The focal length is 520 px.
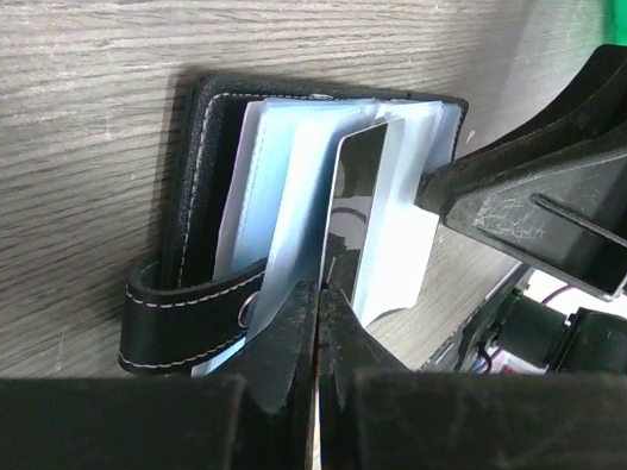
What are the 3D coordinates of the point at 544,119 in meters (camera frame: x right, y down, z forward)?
(0.102, -0.051, 0.225)

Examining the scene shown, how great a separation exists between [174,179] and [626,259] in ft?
0.580

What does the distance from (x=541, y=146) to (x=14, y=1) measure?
0.195 metres

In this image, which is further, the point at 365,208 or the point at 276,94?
the point at 365,208

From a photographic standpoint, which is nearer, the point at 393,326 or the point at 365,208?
the point at 365,208

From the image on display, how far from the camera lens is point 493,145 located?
0.709 feet

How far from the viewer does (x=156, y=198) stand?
11.2 centimetres

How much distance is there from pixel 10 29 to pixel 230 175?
0.051m

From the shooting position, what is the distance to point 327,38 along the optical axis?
5.36 inches

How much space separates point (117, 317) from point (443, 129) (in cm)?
14.6

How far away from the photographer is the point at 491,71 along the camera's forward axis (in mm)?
246

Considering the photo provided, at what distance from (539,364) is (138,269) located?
489mm

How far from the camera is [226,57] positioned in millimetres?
111

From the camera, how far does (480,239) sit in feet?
0.640

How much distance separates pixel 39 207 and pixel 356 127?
3.47 inches

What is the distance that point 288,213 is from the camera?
0.131 m

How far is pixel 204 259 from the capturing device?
0.393 ft

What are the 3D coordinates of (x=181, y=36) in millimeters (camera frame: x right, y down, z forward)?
(-26, -39, 100)

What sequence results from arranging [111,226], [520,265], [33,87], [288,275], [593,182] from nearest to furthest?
[33,87] < [111,226] < [288,275] < [593,182] < [520,265]

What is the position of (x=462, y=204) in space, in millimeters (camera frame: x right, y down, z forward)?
(55, -11, 187)

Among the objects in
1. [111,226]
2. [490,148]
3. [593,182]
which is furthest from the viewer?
[490,148]

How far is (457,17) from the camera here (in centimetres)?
19.2
